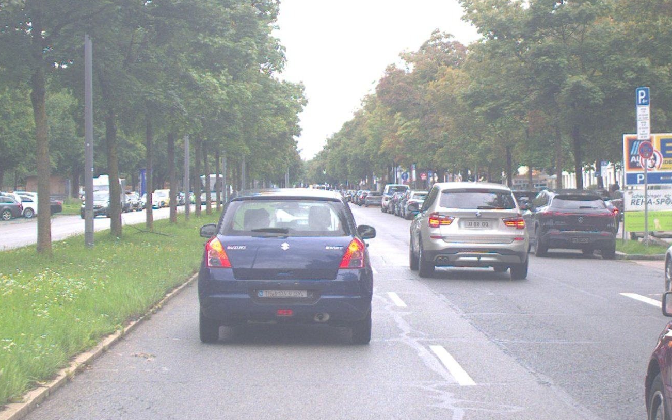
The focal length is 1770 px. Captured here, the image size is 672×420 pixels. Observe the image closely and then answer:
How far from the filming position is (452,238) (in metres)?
29.1

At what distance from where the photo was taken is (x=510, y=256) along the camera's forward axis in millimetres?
28953

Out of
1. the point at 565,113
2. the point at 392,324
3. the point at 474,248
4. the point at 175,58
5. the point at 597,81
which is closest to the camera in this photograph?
the point at 392,324

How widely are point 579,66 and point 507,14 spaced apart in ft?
8.78

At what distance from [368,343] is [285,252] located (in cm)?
117

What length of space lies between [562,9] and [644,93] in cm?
324

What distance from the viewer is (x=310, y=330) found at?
16854 millimetres

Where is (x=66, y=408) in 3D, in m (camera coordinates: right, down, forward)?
(-1.83, 1.34, 12.01)

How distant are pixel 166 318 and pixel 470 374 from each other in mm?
6343

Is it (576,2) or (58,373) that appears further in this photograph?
(576,2)

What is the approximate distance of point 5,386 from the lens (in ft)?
36.3

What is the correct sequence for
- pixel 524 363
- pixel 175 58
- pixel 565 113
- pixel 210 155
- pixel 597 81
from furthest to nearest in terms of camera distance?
pixel 210 155 → pixel 565 113 → pixel 597 81 → pixel 175 58 → pixel 524 363

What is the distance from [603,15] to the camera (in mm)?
48793

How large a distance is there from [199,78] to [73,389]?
98.4 ft

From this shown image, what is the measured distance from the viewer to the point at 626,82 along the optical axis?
48.2 metres

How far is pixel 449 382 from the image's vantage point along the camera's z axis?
45.0 ft

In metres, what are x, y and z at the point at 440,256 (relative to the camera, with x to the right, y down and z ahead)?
(1.75, 0.77, 29.58)

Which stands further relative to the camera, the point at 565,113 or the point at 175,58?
the point at 565,113

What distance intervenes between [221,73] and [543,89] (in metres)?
17.8

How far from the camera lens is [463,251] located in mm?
29014

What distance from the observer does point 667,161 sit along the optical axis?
44.2 metres

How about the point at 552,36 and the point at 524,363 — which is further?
the point at 552,36

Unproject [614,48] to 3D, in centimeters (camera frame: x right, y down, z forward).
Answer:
(769, -442, 4880)
